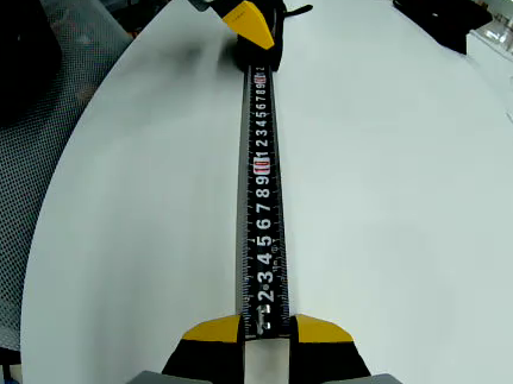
- the black tape measure near (263, 249) depth (from camera): 127 millimeters
- the black tape measure near (263, 249) est. width: 22 millimeters
